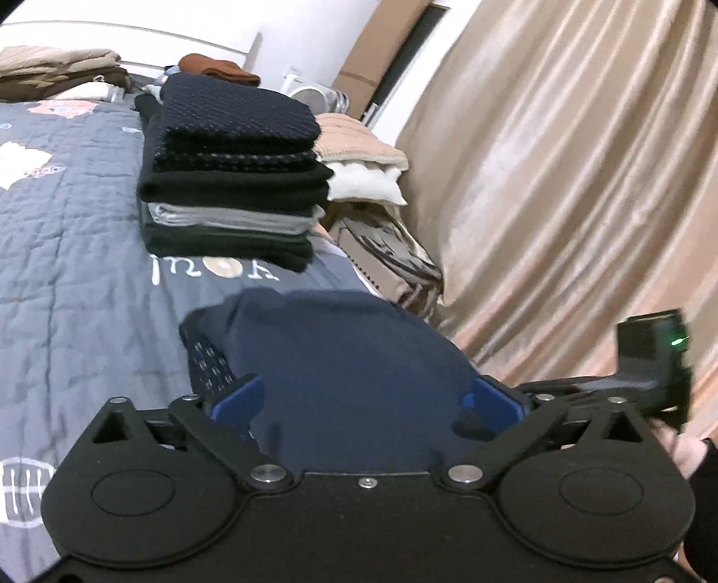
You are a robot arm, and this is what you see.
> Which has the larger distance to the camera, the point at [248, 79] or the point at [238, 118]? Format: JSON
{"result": "point at [248, 79]"}
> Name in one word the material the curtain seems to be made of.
Fabric
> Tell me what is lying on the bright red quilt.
The quilt is grey-blue; folded clothes are on it.
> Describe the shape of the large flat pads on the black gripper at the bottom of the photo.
They are round, like flat discs.
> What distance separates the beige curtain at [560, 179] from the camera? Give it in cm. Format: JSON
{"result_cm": 86}
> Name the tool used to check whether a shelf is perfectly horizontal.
A spirit level
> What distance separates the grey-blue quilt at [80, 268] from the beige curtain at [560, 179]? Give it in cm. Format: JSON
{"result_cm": 114}
